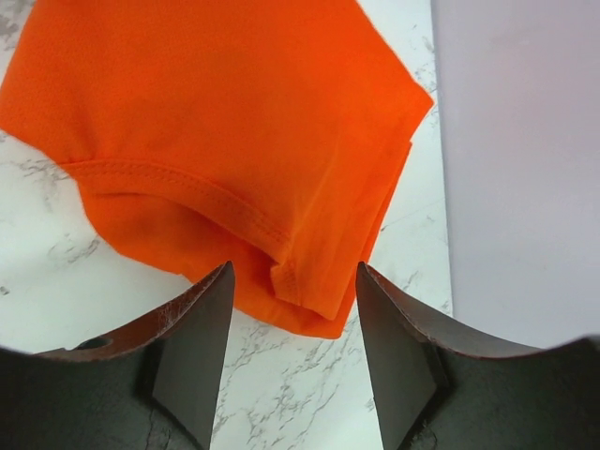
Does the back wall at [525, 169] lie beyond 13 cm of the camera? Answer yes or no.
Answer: Yes.
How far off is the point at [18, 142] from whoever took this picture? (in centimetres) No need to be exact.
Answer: I'd estimate 16 cm.
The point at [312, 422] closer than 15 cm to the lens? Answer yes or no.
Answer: No.
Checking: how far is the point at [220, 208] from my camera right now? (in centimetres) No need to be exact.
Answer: 17 cm or so.
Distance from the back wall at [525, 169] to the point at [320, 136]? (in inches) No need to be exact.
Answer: Looks like 7 in.
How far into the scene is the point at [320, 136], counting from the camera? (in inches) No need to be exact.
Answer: Maybe 8 in.
